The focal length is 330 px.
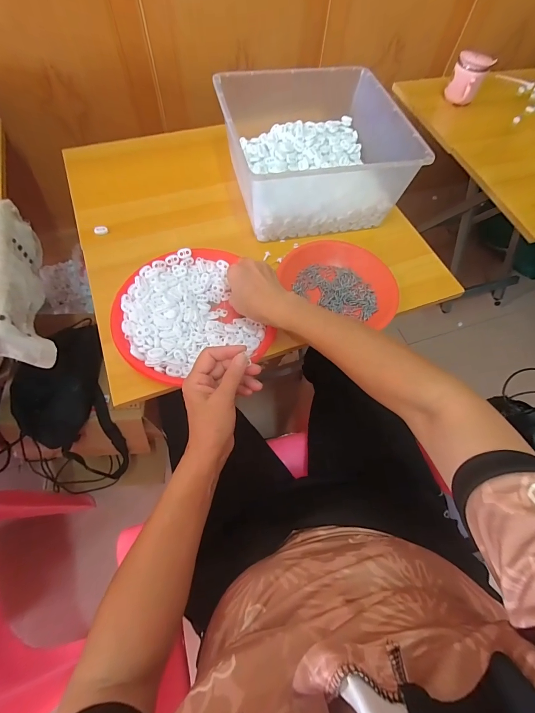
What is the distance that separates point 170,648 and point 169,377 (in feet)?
0.955

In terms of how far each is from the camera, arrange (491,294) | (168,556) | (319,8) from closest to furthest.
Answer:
(168,556)
(319,8)
(491,294)

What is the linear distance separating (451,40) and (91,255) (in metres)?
1.127

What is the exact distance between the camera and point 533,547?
0.201 metres

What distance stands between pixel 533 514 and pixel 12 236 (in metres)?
0.779

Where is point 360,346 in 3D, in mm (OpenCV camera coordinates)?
(99, -11, 345)

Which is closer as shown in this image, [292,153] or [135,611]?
[135,611]

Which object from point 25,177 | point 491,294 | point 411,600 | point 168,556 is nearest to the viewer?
point 411,600

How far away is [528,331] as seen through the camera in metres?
1.099

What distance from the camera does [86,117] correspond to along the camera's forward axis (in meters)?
0.794

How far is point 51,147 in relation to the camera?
81.7 centimetres

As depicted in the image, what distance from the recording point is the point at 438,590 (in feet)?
0.998

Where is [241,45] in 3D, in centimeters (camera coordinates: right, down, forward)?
(-6.1, -73.8, 77.2)

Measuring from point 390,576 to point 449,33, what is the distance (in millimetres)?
1285

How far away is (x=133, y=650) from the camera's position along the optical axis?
0.912ft

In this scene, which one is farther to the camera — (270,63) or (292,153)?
(270,63)

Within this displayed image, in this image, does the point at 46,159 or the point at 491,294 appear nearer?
the point at 46,159

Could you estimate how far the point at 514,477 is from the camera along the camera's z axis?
22.9cm

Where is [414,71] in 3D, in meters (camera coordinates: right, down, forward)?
(0.424, -0.821, 0.936)

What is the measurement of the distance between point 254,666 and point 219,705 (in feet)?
0.105

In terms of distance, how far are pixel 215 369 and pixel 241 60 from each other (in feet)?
2.768

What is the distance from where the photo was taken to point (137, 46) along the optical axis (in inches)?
27.98

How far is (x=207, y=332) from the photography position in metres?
0.484
